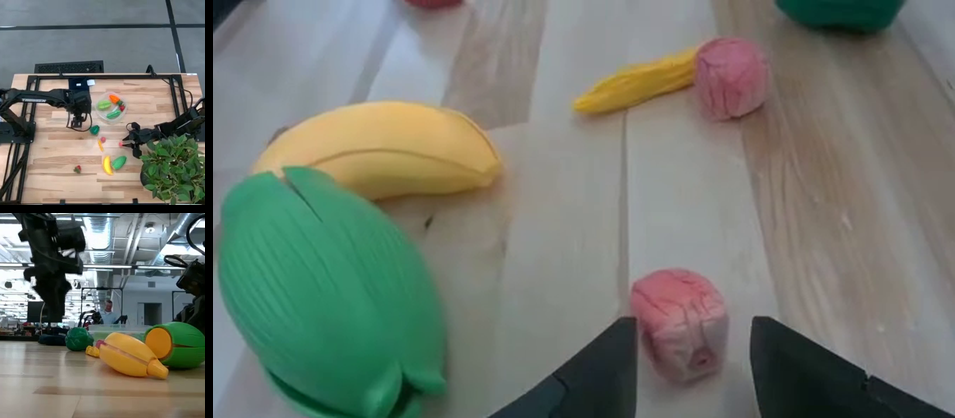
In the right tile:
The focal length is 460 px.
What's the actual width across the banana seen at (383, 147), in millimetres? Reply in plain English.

A grasp on the banana seen at (383, 147) requires a jaw opening of about 34 mm.

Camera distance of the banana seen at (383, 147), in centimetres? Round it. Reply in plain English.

From the viewpoint of this photo, the banana seen at (383, 147) is 16 cm away.

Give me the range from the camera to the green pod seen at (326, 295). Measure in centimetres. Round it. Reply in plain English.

The estimated depth of the green pod seen at (326, 295) from the camera is 11 cm.

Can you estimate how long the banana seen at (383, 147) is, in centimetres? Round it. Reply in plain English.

Tip to tip, the banana seen at (383, 147) measures about 8 cm.

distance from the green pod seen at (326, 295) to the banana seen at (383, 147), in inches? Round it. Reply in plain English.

The Euclidean distance from the green pod seen at (326, 295) to the banana seen at (383, 147) measures 3 in.

